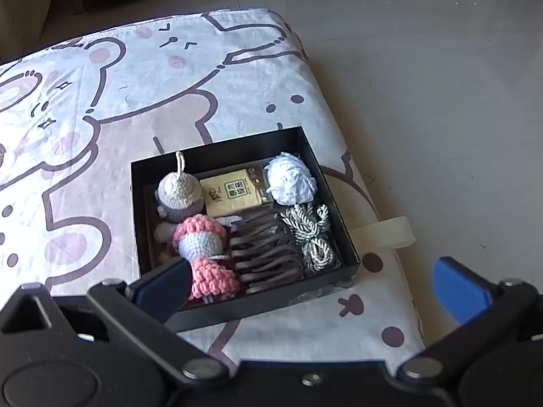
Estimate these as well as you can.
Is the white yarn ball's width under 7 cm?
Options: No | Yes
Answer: Yes
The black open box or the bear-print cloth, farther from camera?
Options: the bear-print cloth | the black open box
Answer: the bear-print cloth
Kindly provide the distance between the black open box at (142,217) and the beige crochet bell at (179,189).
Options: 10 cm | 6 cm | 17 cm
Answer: 6 cm
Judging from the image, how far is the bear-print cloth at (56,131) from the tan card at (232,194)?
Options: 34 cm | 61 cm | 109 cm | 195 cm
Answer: 34 cm
